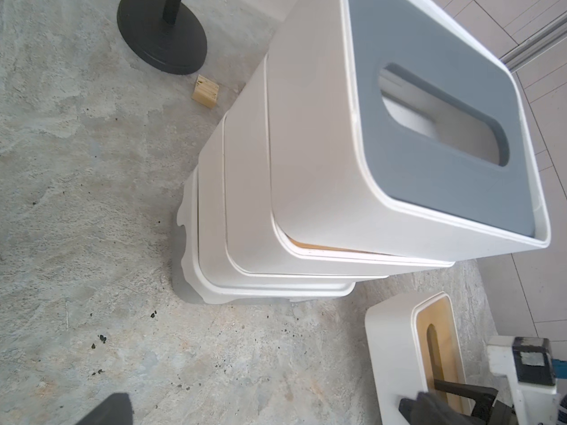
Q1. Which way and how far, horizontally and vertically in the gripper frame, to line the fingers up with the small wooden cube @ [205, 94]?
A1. 9.0 centimetres left, 6.2 centimetres up

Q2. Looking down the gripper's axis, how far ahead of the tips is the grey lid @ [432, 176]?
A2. 7.4 centimetres

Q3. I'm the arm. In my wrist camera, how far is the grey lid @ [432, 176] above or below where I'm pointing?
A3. 4.6 centimetres up

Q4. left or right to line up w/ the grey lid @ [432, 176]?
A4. Right

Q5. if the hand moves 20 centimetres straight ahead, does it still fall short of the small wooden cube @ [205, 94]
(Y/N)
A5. Y

